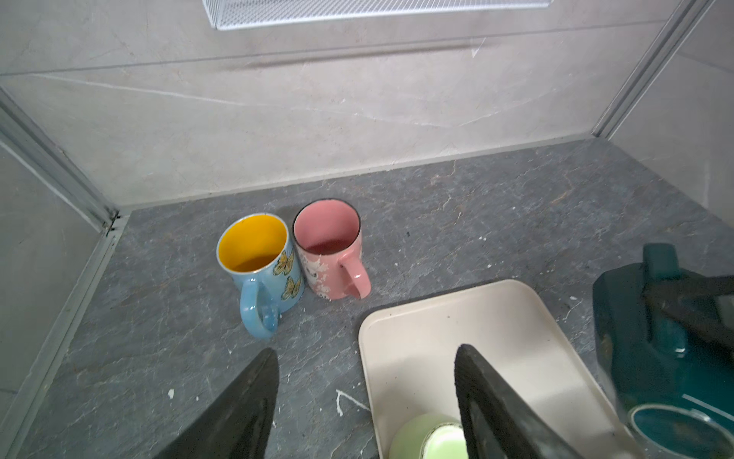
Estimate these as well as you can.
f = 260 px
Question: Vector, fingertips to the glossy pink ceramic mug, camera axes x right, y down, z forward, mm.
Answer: (-57, -40, 281)

